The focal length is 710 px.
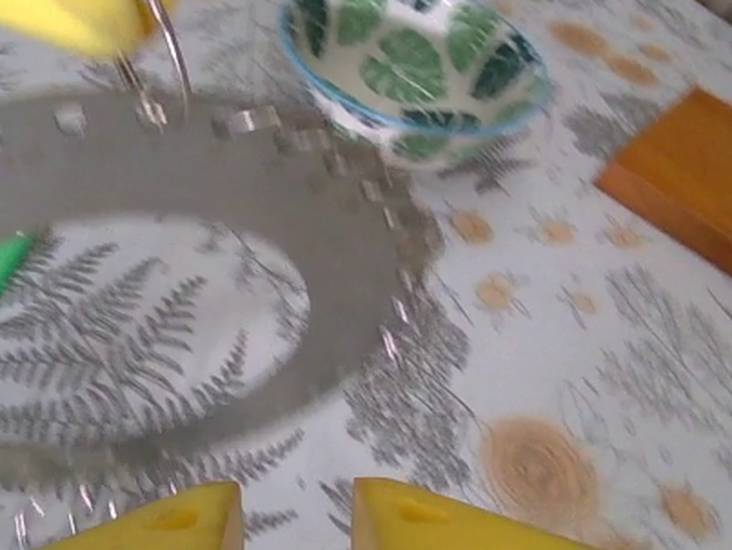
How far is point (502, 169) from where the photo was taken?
0.36 meters

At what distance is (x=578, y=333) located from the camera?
0.30m

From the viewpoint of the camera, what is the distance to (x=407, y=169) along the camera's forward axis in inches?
12.34

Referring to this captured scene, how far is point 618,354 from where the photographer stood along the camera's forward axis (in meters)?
0.30

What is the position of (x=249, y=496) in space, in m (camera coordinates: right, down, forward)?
(-0.036, 0.069, 0.220)

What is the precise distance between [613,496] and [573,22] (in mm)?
348

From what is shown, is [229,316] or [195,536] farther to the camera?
[229,316]

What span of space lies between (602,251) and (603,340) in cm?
5.4

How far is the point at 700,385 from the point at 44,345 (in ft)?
0.83

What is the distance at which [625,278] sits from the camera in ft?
1.09

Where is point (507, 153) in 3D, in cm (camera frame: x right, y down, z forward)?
(7.2, -6.3, 37.4)

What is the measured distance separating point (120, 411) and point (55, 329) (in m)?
0.04

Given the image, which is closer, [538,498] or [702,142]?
[538,498]

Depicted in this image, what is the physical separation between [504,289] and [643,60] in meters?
0.26

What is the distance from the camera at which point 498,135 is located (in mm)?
292

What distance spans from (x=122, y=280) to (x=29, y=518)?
92 millimetres

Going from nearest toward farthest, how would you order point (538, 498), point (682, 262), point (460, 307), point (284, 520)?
point (284, 520) < point (538, 498) < point (460, 307) < point (682, 262)

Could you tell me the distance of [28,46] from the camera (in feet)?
1.09

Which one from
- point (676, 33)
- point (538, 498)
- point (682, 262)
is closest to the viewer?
point (538, 498)

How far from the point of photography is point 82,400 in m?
0.23

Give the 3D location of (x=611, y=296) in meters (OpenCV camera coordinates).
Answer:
(0.106, 0.009, 0.323)

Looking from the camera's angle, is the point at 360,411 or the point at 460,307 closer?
the point at 360,411

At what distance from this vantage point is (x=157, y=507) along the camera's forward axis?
0.264 feet
